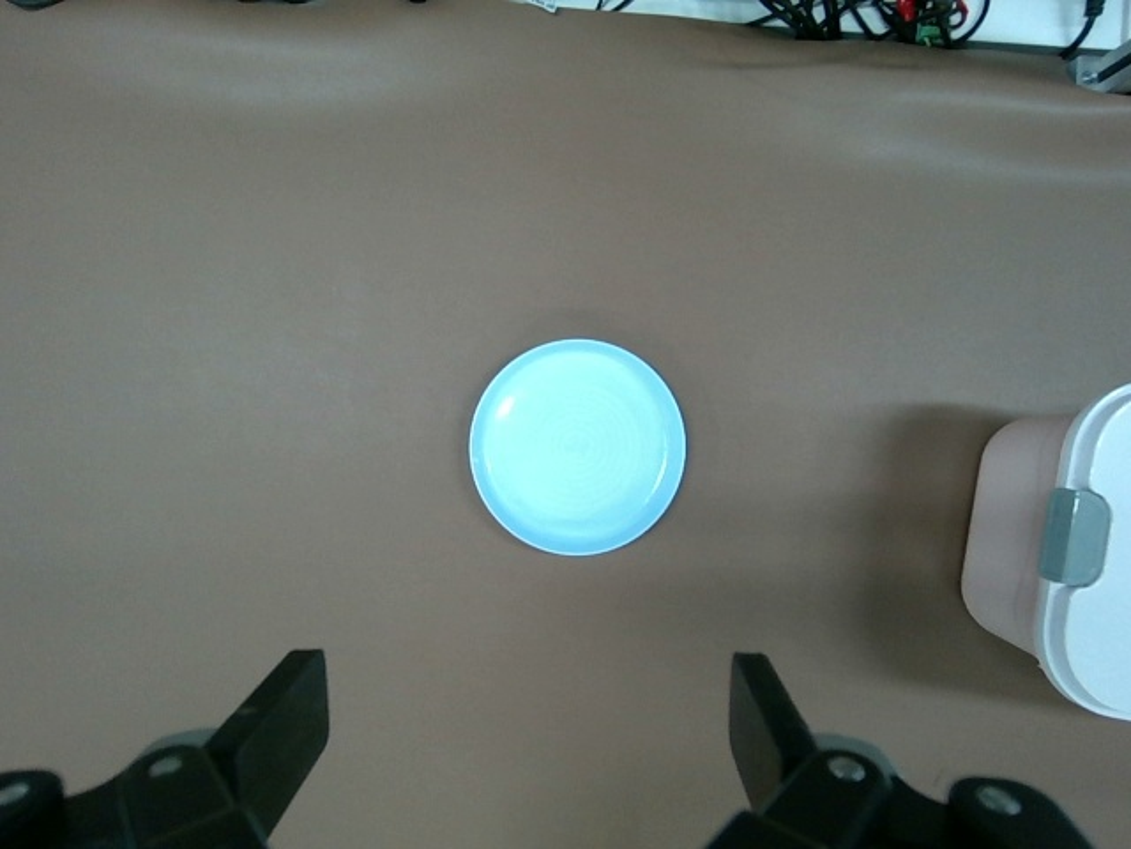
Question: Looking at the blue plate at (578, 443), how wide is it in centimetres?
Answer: 18.5

